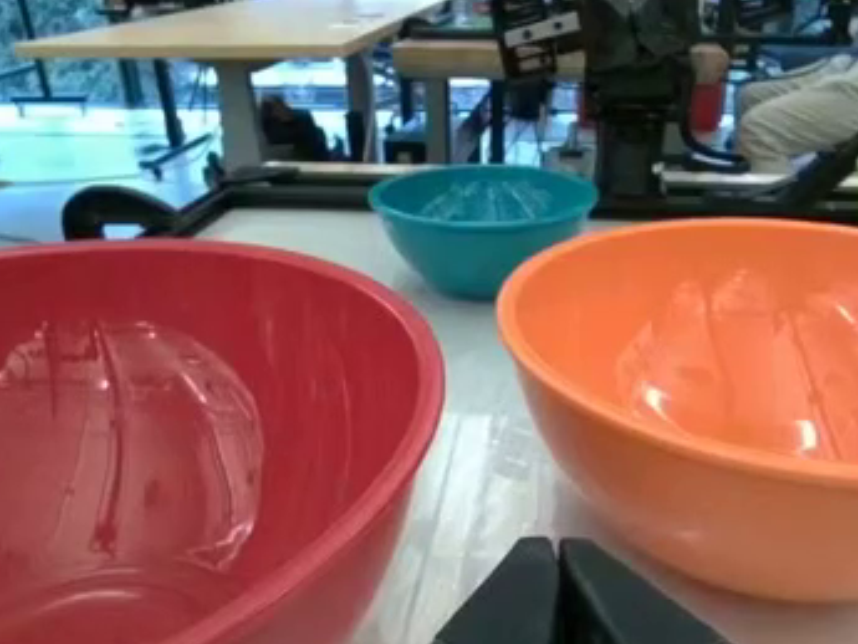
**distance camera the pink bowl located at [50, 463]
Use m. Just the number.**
0.294

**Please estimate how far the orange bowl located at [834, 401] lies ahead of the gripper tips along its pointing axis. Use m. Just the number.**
0.234

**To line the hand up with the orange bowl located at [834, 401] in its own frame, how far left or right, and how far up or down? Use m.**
0.141 right / 0.049 down

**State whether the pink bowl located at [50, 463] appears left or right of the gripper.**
left

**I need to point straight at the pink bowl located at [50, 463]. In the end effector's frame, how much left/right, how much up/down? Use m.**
0.168 left / 0.055 down

